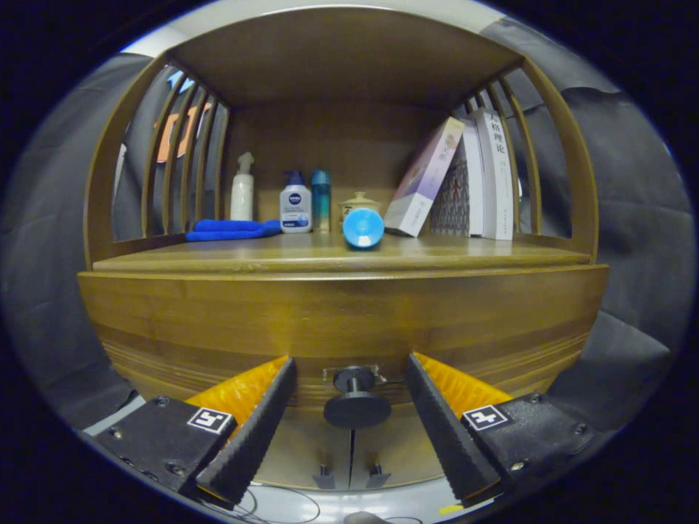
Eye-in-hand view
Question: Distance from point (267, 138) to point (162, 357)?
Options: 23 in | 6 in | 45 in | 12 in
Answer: 23 in

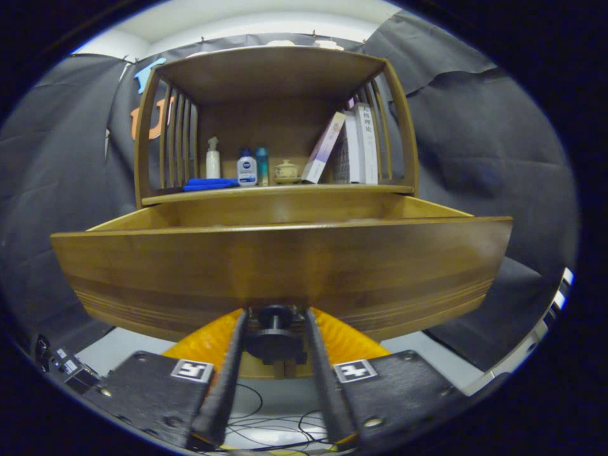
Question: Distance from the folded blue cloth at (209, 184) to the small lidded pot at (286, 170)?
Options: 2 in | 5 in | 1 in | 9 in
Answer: 9 in

